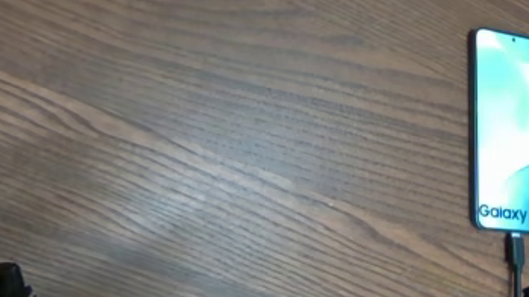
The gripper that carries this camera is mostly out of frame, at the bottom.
the phone distance along gripper axis: 282 mm
the phone L/R of the fingertips: right
